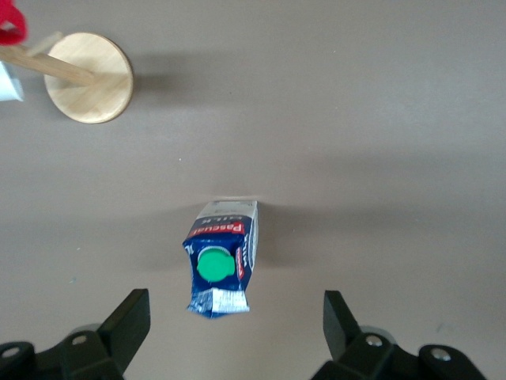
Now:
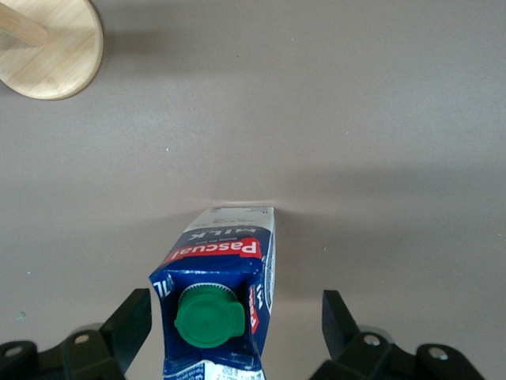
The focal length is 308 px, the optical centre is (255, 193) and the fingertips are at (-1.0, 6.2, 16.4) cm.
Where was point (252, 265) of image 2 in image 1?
[238, 237]
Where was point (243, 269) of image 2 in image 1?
[234, 239]
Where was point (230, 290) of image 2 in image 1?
[226, 251]
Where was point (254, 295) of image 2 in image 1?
[239, 254]
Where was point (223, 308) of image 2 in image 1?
[222, 260]
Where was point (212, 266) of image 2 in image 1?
[216, 238]
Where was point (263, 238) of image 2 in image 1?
[246, 222]
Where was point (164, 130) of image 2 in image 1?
[177, 145]
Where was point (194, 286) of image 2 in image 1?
[206, 248]
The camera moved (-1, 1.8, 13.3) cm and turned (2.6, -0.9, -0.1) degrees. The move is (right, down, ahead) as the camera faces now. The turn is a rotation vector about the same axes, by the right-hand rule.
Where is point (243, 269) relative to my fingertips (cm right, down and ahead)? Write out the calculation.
In image 1: (234, 239)
Lens distortion: small, but the shift is too small to rely on once the turn is undone
Estimated depth ≈ 16.6 cm
Right of the camera = (x − centre x) × depth / focal length = (243 − 255) × 16.6 / 308 = -0.6 cm
Down from the camera = (y − centre y) × depth / focal length = (269 − 193) × 16.6 / 308 = 4.1 cm
Offset = (right, down, depth) − fingertips = (-0.6, 4.1, 16.6) − (-1.0, 6.2, 16.4) = (0.4, -2.1, 0.2) cm
Would the fingertips close on that exact spot? no
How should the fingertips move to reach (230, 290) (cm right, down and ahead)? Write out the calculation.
In image 1: (226, 251)
Lens distortion: small
With the camera's turn undone = (226, 251) rotated by (-2.6, 0.9, 0.1) degrees = (231, 265)
Disparity in y = 265 − 290 = -25 px
Pixels from centre = 265 − 193 = 72 px
Depth = (focal length × move down − pixels from centre × move ahead) / disparity = (308 × 1.8 − 72 × 13.3) / (-25) = (554.4 − 957.6) / (-25) = -403.2 / (-25) = 16.1 cm
Right of the camera = (x − centre x) × depth / focal length = (230 − 255) × 16.1 / 308 = -1.3 cm
Down from the camera = (y − centre y) × depth / focal length = (290 − 193) × 16.1 / 308 = 5.1 cm
Offset = (right, down, depth) − fingertips = (-1.3, 5.1, 16.1) − (-1.0, 6.2, 16.4) = (-0.3, -1.1, -0.3) cm
Would the fingertips close on that exact spot? maybe
